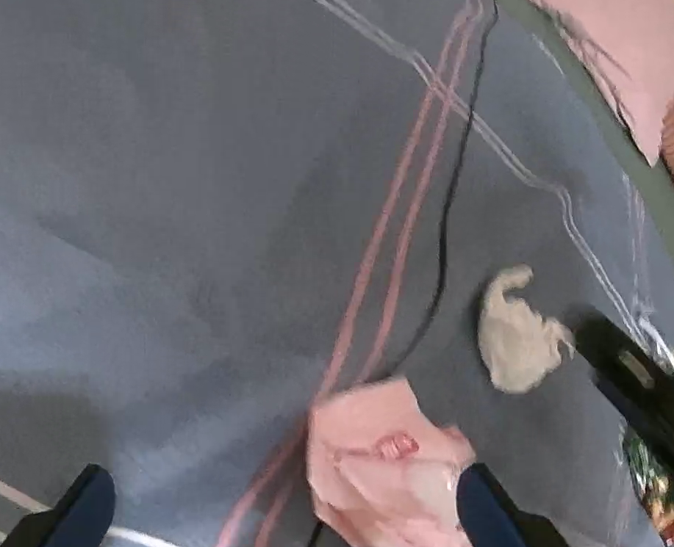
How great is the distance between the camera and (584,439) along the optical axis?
0.281 meters

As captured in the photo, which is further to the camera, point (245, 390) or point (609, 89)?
point (609, 89)

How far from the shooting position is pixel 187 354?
0.143m

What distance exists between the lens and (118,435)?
121 millimetres

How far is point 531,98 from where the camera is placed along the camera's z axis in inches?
15.19

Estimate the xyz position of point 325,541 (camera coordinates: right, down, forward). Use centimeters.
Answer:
(-0.2, 10.2, 15.1)

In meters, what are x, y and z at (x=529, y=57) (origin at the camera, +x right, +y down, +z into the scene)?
(0.220, -0.249, 0.435)

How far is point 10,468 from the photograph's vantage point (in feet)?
0.321

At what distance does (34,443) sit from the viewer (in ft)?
0.344

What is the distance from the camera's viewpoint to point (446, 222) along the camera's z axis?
243mm

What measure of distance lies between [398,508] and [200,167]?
0.142 m

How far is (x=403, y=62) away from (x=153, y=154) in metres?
0.188

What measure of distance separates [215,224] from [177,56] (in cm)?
8.6

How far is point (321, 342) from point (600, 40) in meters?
0.720

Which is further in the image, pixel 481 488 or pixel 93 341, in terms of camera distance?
pixel 93 341

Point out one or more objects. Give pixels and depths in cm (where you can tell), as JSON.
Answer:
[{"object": "pink pillow", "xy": [600, 1]}, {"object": "blue striped blanket", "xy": [79, 204], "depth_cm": 13.6}]

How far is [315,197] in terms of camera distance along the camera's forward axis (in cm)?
19.5

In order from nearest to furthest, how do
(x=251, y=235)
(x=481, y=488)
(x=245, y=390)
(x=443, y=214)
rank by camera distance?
(x=481, y=488) → (x=245, y=390) → (x=251, y=235) → (x=443, y=214)
